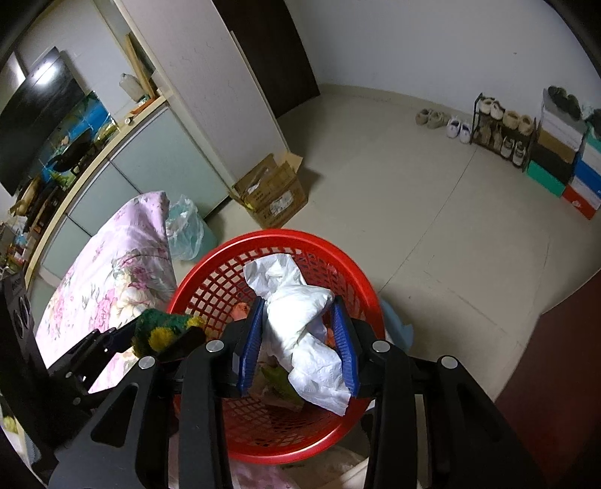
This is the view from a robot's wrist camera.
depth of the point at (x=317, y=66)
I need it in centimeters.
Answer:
Roughly 168.0 cm from the viewpoint.
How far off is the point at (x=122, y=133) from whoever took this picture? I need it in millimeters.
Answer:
About 730 mm.
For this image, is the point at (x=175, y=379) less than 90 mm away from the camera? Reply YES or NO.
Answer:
YES
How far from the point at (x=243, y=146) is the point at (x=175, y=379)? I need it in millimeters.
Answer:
1027 mm
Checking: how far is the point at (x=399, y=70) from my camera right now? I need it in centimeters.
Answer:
120.2 cm, roughly.
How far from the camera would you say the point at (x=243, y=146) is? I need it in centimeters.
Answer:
Estimated at 94.1 cm.
